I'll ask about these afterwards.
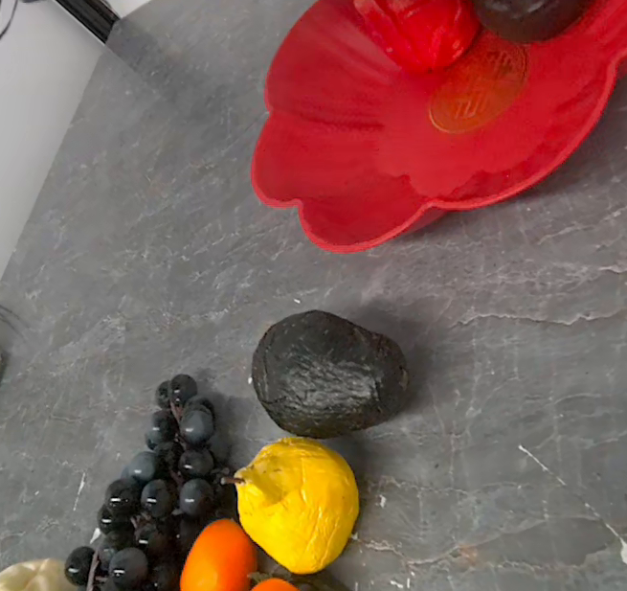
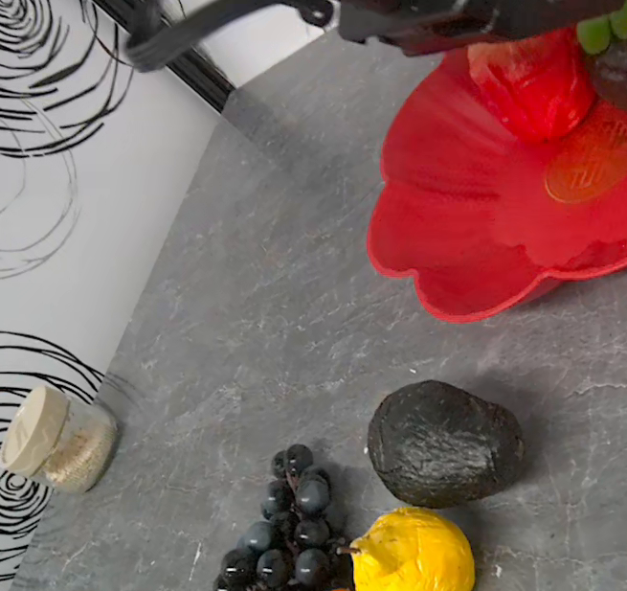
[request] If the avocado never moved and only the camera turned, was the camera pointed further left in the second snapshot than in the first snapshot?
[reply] Yes.
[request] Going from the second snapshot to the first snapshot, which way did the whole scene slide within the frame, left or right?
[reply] Left.
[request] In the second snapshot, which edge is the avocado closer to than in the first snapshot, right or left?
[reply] Right.
